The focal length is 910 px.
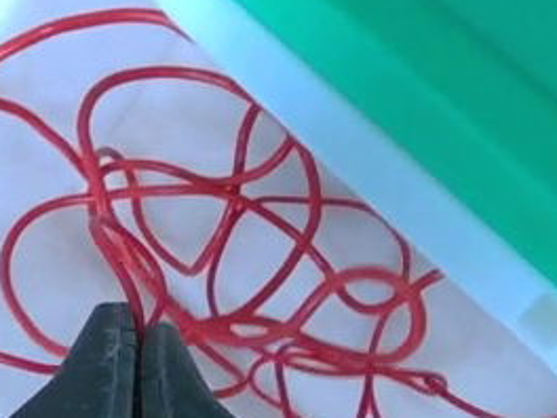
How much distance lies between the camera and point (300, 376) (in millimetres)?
250

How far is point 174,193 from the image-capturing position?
0.24 meters

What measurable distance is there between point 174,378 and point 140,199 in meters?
0.14

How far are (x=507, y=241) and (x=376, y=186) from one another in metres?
0.02

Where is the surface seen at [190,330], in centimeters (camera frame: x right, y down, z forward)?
(-2.4, 3.3, 24.7)

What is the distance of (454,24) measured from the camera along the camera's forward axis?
21.6cm

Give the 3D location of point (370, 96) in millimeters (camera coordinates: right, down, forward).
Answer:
(14, -18, 153)

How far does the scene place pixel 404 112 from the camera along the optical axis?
0.15 metres

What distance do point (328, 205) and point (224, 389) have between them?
0.06 m

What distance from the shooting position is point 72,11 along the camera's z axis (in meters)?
0.18

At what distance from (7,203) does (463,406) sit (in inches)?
4.84

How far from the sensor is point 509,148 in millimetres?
149

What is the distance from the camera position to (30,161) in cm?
21.4

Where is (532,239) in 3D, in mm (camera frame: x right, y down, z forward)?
(38, 5, 146)

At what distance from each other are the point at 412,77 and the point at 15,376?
0.380 ft

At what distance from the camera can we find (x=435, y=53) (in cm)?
17.5

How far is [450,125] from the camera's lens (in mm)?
148

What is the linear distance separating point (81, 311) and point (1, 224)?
0.03 metres
